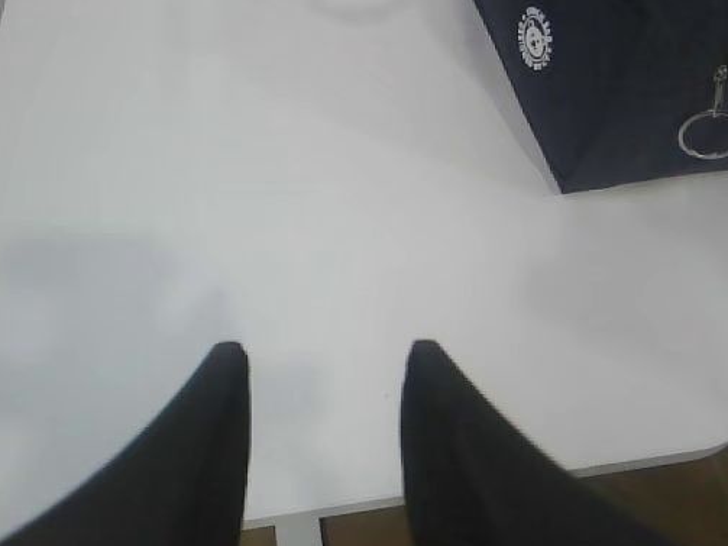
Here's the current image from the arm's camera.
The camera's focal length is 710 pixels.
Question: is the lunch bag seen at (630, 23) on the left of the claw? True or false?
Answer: False

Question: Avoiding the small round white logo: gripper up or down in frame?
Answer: Down

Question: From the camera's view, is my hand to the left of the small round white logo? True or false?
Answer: True

